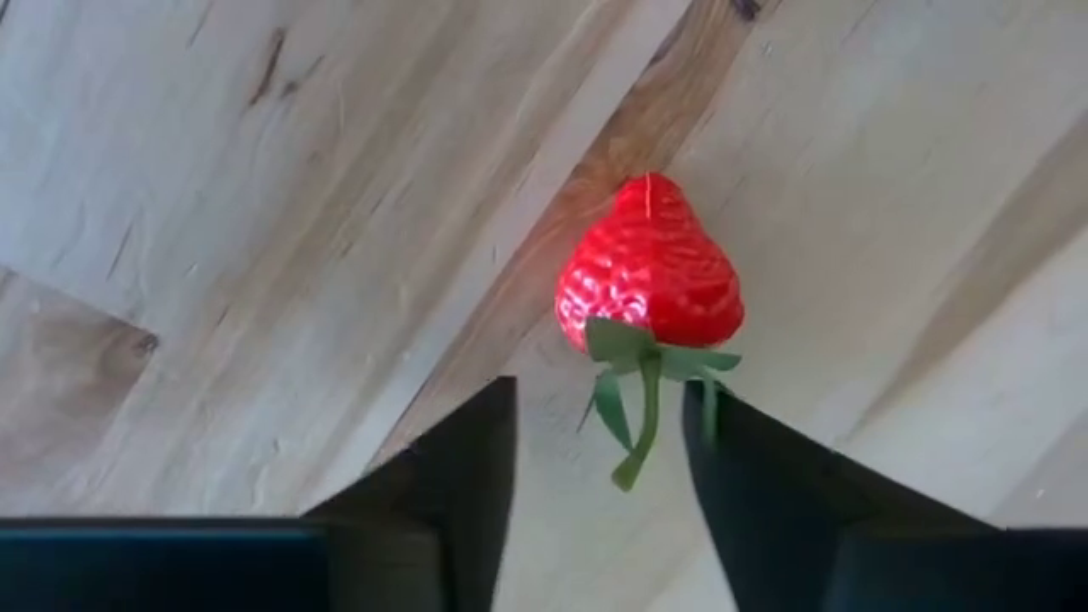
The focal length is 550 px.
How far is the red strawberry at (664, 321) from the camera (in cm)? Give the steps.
True size ≈ 2.7 cm
Edges: (583, 350), (738, 295)
Size in the image = √((738 − 583)² + (350 − 295)²) = 164 px
Depth = focal length × true size / size in the image = 550 × 2.7 / 164 = 9.1 cm
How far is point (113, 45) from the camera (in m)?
0.079
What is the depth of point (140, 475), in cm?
10.1
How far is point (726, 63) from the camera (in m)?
0.102
